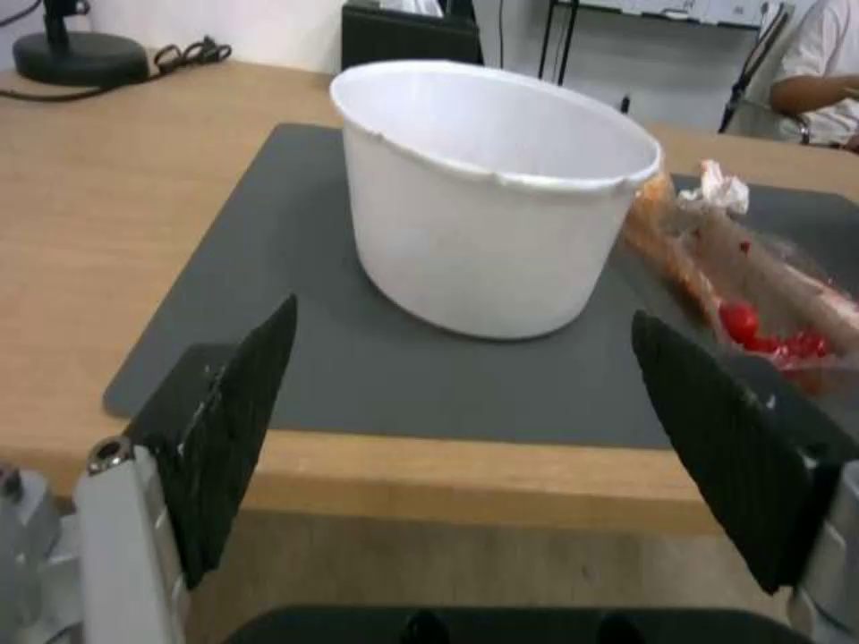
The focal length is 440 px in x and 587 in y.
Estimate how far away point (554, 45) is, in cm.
270.5
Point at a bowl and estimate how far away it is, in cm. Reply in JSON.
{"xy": [501, 205], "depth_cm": 23.1}
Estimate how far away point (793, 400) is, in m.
0.083
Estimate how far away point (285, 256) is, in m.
0.328
